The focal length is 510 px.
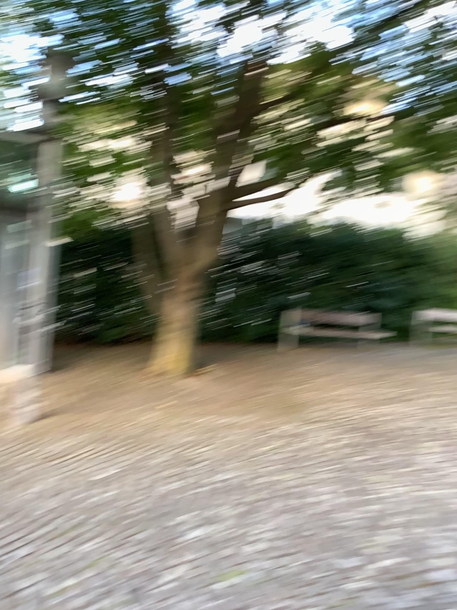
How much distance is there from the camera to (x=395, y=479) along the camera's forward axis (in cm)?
334

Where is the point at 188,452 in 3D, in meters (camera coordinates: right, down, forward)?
(-0.30, 1.19, 3.88)

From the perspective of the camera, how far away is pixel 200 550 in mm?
2424

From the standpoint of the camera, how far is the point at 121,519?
8.96 feet

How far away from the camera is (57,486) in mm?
3207

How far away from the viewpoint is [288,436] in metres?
4.34

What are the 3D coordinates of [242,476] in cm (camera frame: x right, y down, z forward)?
(10, 119, 339)

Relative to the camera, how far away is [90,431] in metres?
4.38

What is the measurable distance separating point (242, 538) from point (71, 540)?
0.85 meters

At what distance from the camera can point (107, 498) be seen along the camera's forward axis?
3014 mm

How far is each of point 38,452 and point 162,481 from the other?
1168 mm

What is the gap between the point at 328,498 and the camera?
303 centimetres

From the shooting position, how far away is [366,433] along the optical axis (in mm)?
4371

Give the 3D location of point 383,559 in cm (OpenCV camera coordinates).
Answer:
(72, 121, 234)
